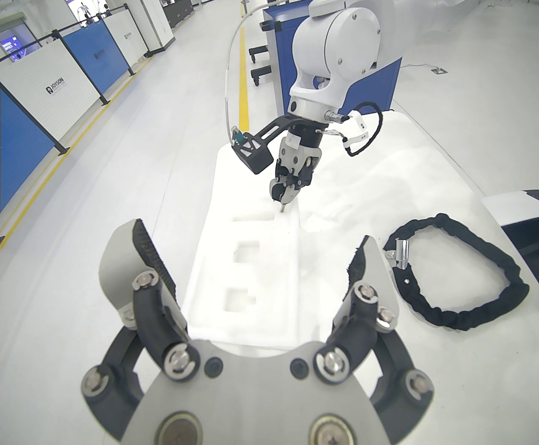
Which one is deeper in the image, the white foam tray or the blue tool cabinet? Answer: I think the blue tool cabinet.
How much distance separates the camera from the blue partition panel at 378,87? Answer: Roughly 41 inches from the viewpoint.
